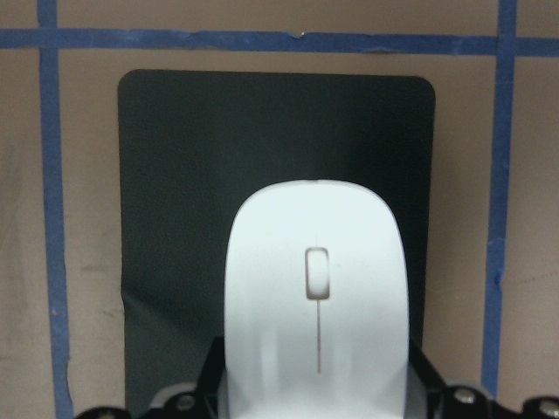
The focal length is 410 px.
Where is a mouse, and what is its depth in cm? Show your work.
Position in the image: (317, 323)
Edge pixels: (224, 299), (407, 299)
Size in pixels = 407 − 224 = 183 px
Real size ≈ 5.9 cm
Depth = focal length × real size / size in pixels = 410 × 5.9 / 183 = 13.2 cm
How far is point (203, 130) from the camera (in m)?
0.214
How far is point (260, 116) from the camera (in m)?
0.214
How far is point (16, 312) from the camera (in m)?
0.220
